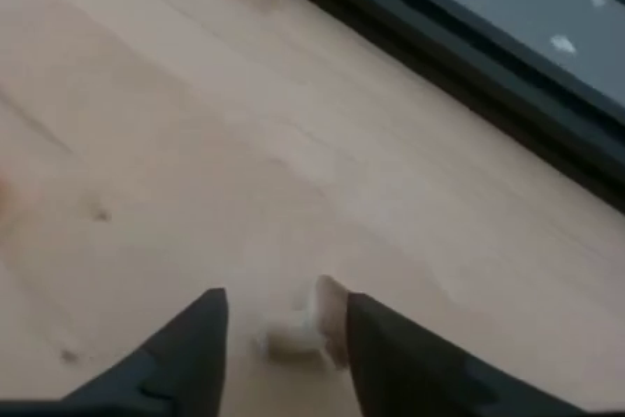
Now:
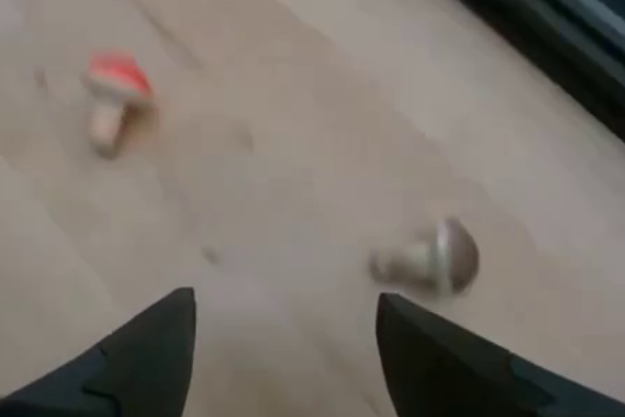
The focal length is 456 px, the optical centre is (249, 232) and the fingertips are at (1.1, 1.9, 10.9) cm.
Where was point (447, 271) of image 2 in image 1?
[324, 343]
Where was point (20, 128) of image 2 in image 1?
out of view
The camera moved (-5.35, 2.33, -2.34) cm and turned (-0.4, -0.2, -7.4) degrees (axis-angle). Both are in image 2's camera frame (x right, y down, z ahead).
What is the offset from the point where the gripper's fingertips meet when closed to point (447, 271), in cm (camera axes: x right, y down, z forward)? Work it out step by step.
In image 1: (324, 343)
Lens distortion: small
With the camera's turn undone = (324, 343) rotated by (0.4, 0.2, 7.4) degrees = (311, 349)
Disparity in x = 311 - 447 = -136 px
Pixels from centre = 311 - 249 = 62 px
Depth = (focal length × move right - pixels from centre × move ahead) / disparity = (456 × (-5.35) - 62 × (-2.34)) / (-136) = (-2439.6 - (-145.08)) / (-136) = -2294.52 / (-136) = 16.9 cm
Right of the camera = (x - centre x) × depth / focal length = (447 - 249) × 16.9 / 456 = 7.3 cm
Down from the camera = (y - centre y) × depth / focal length = (271 - 232) × 16.9 / 456 = 1.4 cm
From the fingertips = (right, down, depth) - fingertips = (7.3, 1.4, 16.9) - (1.1, 1.9, 10.9) = (6.2, -0.5, 6.0) cm
If I closed now, would that point be between the fingertips? no
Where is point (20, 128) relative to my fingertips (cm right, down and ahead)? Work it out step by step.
In image 1: out of view, so can't triangulate
Depth ≈ 19.6 cm
Right of the camera ≈ -10.0 cm
Down from the camera ≈ -4.5 cm
From the fingertips = (right, down, depth) - fingertips = (-10.0, -4.5, 19.6) - (1.1, 1.9, 10.9) = (-11.1, -6.4, 8.7) cm
If I closed now, would that point be between the fingertips? no
